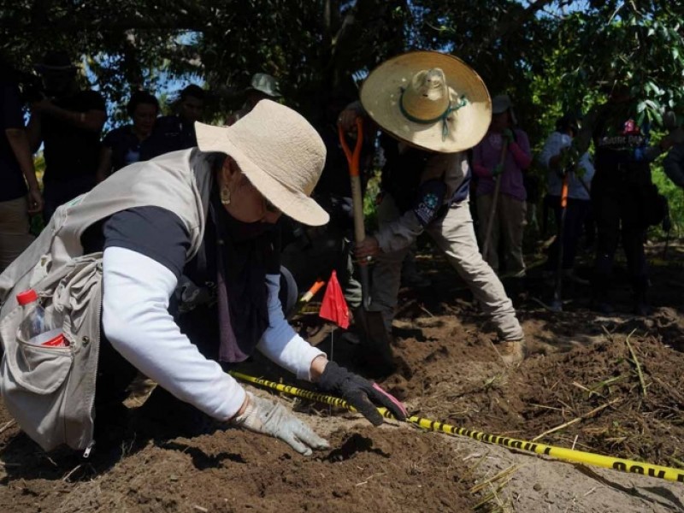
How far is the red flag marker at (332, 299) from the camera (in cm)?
416.0
